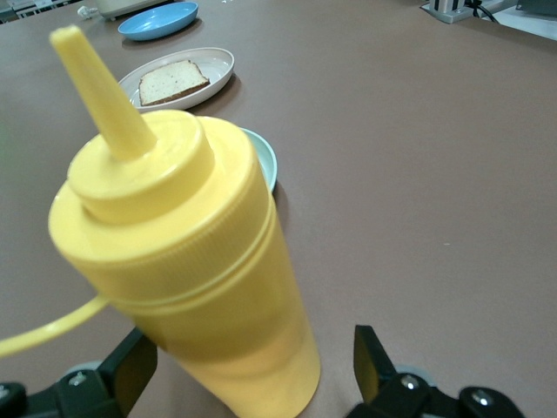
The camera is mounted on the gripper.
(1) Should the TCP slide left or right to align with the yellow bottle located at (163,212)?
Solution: Left
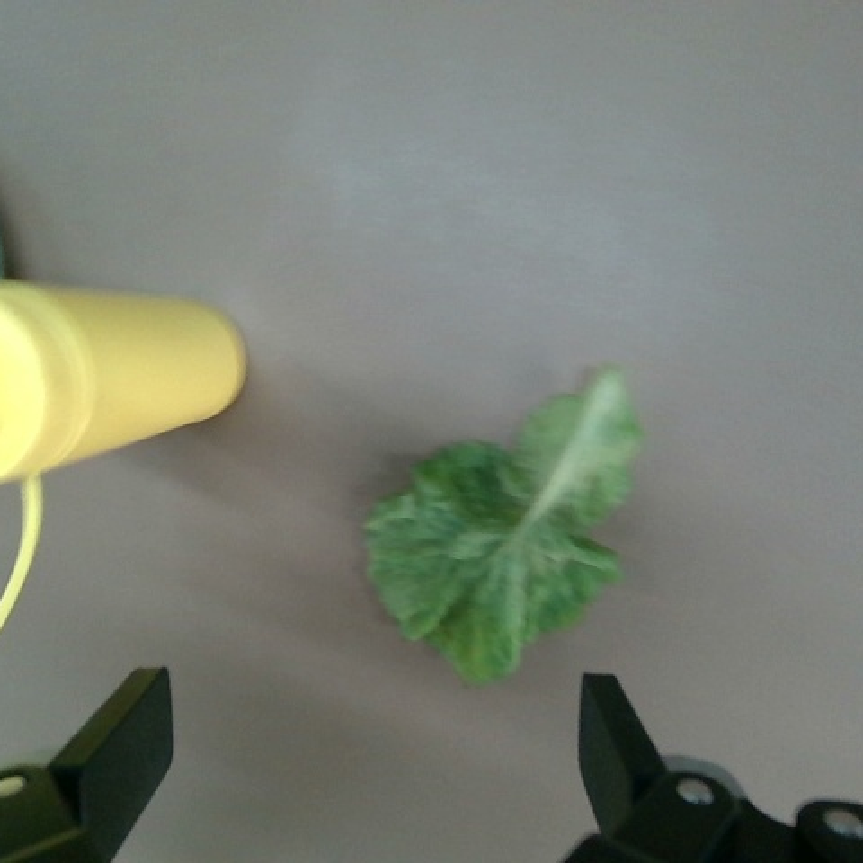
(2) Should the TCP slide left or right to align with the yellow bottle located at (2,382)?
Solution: Left
